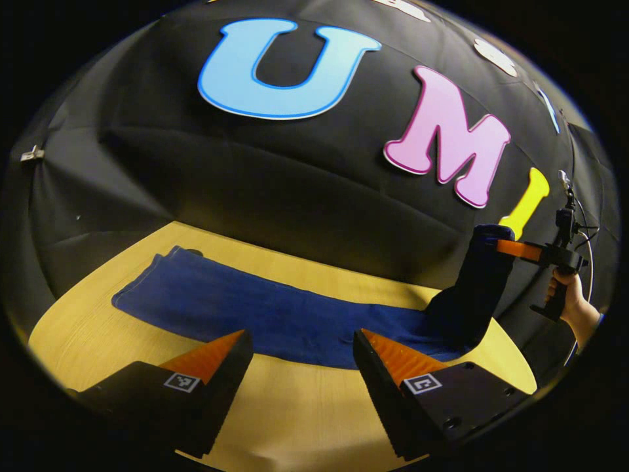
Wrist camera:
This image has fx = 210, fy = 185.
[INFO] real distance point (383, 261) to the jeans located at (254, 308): 37.0 cm.
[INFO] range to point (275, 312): 34.4 cm.
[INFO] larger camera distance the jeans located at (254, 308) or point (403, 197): Point (403, 197).
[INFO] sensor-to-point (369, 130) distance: 34.4 cm.
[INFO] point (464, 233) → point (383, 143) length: 36.0 cm.
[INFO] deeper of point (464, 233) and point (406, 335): Point (464, 233).
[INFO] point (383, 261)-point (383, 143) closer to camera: Point (383, 143).
